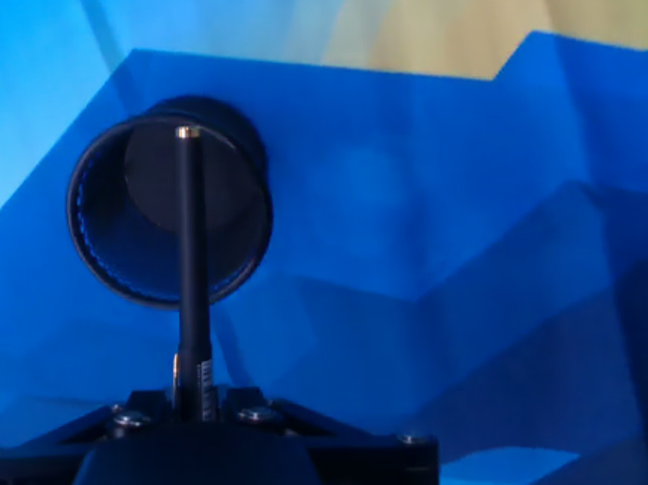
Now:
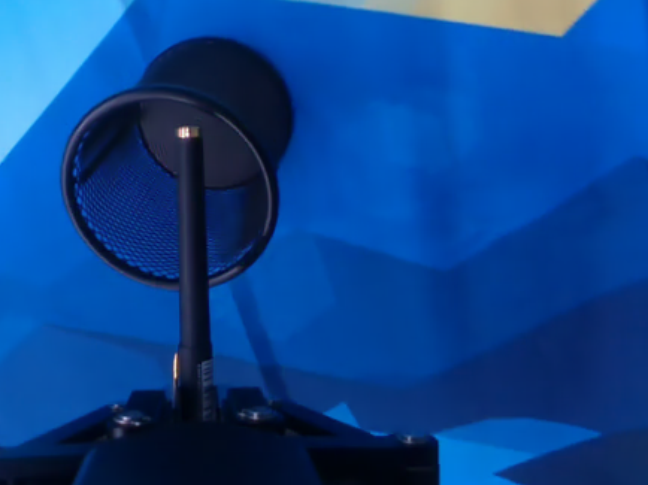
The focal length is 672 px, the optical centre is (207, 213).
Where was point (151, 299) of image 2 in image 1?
[135, 358]
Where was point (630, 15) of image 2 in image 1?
[548, 60]
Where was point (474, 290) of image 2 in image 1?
[444, 319]
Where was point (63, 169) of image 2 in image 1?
[68, 198]
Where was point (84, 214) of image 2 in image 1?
[87, 243]
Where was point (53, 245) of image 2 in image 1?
[35, 309]
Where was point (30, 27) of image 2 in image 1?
[20, 95]
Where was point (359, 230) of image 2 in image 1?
[333, 269]
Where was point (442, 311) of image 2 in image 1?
[417, 343]
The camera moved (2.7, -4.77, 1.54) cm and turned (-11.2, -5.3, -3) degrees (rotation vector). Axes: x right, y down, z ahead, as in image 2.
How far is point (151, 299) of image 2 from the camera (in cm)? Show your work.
Match in image 1: (135, 358)
Lens distortion: small
Without the rotation = (135, 358) rotated by (11.2, 5.3, 3) degrees = (195, 222)
Shift in y = 222 - 299 = -77 px
Pixels from centre = 222 - 213 = 9 px
Depth = (focal length × move down - pixels from centre × move ahead) / shift = (672 × (-4.77) - 9 × 1.54) / (-77) = (-3205.44 - 13.86) / (-77) = -3219.3 / (-77) = 41.8 cm
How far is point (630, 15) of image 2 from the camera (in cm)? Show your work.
Match in image 1: (548, 60)
Lens distortion: small
Without the rotation = (548, 60) rotated by (11.2, 5.3, 3) degrees = (669, -77)
Shift in y = -77 - 15 = -92 px
Pixels from centre = -77 - 213 = -290 px
Depth = (focal length × move down - pixels from centre × move ahead) / shift = (672 × (-4.77) - (-290) × 1.54) / (-92) = (-3205.44 - (-446.6)) / (-92) = -2758.84 / (-92) = 30.0 cm
